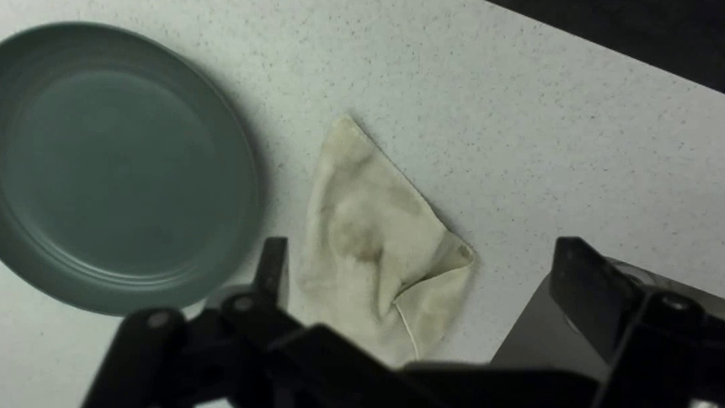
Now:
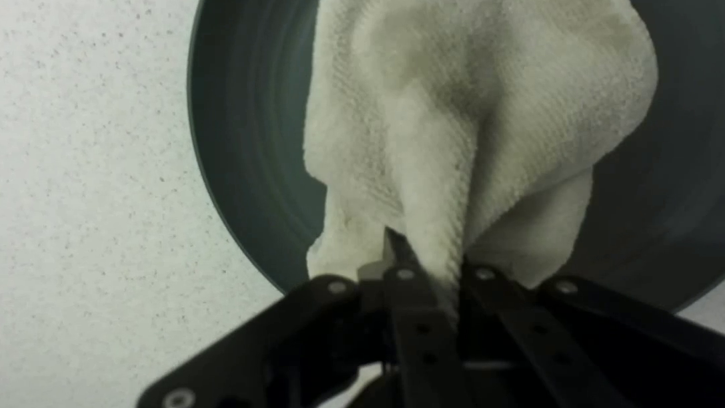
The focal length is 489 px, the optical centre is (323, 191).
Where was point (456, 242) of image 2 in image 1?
moved
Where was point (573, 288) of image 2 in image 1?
on the gripper
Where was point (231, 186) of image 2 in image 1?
out of view
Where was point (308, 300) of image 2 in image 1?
on the gripper
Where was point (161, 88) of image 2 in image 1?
out of view
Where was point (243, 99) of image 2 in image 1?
out of view
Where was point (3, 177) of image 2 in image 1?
out of view
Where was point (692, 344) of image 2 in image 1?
on the gripper
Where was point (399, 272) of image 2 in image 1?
on the gripper
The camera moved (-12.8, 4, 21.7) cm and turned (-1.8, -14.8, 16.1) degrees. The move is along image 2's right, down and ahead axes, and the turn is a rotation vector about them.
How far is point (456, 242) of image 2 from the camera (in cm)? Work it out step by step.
In image 1: it moved, so can't triangulate
Depth ≈ 13.7 cm
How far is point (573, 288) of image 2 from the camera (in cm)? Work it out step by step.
In image 1: it moves with the camera, so can't triangulate
Depth ≈ 11.8 cm
